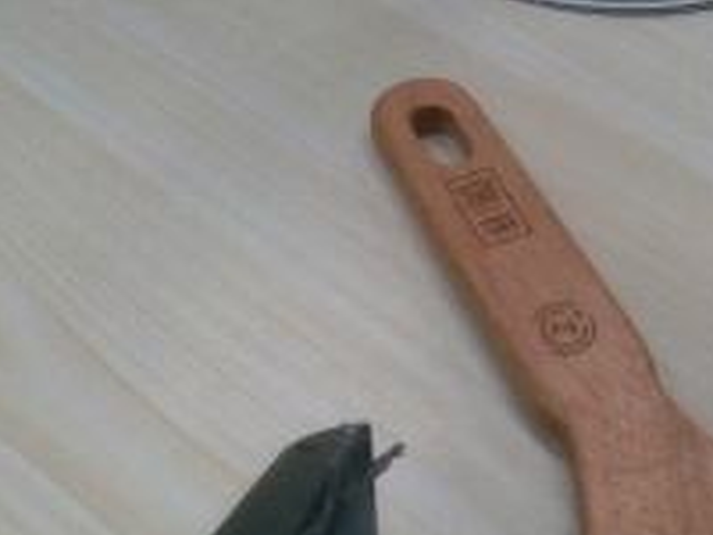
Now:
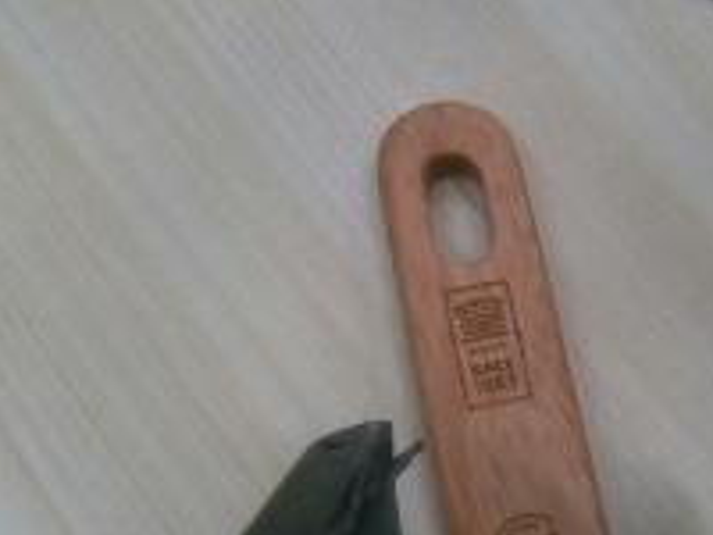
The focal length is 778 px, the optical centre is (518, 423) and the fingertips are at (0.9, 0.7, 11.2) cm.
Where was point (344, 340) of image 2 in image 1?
[370, 245]
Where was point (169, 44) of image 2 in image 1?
[190, 93]
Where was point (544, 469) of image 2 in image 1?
[556, 273]
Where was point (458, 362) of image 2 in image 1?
[467, 220]
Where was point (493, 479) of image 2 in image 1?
[517, 286]
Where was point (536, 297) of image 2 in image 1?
[516, 175]
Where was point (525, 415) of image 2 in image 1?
[530, 243]
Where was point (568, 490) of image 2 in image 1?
[579, 284]
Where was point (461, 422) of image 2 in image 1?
[481, 256]
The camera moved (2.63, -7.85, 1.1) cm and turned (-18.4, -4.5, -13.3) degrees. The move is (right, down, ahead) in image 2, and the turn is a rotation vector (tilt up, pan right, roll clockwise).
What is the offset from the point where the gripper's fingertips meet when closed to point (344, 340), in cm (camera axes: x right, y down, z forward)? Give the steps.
Match in image 1: (370, 245)
Lens distortion: small
Without the rotation = (370, 245) rotated by (18.4, 4.5, 13.3) degrees = (498, -72)
Shift in y = -72 - 340 = -412 px
Pixels from centre = -72 - 423 = -495 px
Depth = (focal length * move down - pixels from centre * move ahead) / shift = (778 * (-7.85) - (-495) * 1.1) / (-412) = (-6107.3 - (-544.5)) / (-412) = -5562.8 / (-412) = 13.5 cm
Right of the camera = (x - centre x) * depth / focal length = (344 - 518) * 13.5 / 778 = -3.0 cm
Down from the camera = (y - centre y) * depth / focal length = (340 - 423) * 13.5 / 778 = -1.4 cm
Offset = (right, down, depth) - fingertips = (-3.0, -1.4, 13.5) - (0.9, 0.7, 11.2) = (-3.9, -2.1, 2.3) cm
Is that point where the fingertips would close? no
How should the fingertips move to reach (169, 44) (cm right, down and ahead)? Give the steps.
Match in image 1: (190, 93)
Lens distortion: small
Without the rotation = (190, 93) rotated by (18.4, 4.5, 13.3) degrees = (325, -326)
Shift in y = -326 - 44 = -370 px
Pixels from centre = -326 - 423 = -749 px
Depth = (focal length * move down - pixels from centre * move ahead) / shift = (778 * (-7.85) - (-749) * 1.1) / (-370) = (-6107.3 - (-823.9)) / (-370) = -5283.4 / (-370) = 14.3 cm
Right of the camera = (x - centre x) * depth / focal length = (169 - 518) * 14.3 / 778 = -6.4 cm
Down from the camera = (y - centre y) * depth / focal length = (44 - 423) * 14.3 / 778 = -7.0 cm
Offset = (right, down, depth) - fingertips = (-6.4, -7.0, 14.3) - (0.9, 0.7, 11.2) = (-7.3, -7.7, 3.1) cm
Is that point where the fingertips would close? no
